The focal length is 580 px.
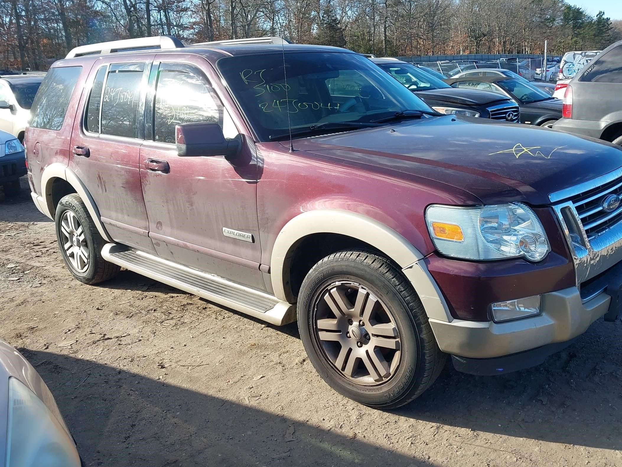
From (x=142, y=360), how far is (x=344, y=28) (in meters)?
34.8

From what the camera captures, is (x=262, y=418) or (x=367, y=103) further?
(x=367, y=103)

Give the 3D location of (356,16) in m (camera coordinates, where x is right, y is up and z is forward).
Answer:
(3.70, 17.52, 46.23)

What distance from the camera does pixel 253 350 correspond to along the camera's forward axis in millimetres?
3841

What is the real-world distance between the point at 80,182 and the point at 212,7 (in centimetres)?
3737

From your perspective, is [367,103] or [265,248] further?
[367,103]

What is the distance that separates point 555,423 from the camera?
288cm

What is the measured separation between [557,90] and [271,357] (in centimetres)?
977

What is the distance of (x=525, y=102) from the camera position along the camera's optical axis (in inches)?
415

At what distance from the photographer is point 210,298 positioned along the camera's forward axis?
12.3 ft

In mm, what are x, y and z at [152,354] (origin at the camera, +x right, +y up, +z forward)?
(-1051, -800, 3882)

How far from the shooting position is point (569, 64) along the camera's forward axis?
24.5m

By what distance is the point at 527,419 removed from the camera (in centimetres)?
293

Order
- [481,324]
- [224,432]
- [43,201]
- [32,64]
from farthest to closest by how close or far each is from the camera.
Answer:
1. [32,64]
2. [43,201]
3. [224,432]
4. [481,324]

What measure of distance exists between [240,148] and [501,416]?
6.74 ft

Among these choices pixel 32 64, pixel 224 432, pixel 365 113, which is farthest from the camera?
pixel 32 64

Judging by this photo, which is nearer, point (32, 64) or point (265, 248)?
point (265, 248)

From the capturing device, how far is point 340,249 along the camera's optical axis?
3225 millimetres

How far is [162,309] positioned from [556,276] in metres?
3.09

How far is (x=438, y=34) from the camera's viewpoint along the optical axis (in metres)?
51.7

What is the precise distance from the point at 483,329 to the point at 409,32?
51.1 m

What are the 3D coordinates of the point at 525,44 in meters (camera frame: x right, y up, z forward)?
(22.04, 19.38, 58.12)

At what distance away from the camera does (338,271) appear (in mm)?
2941
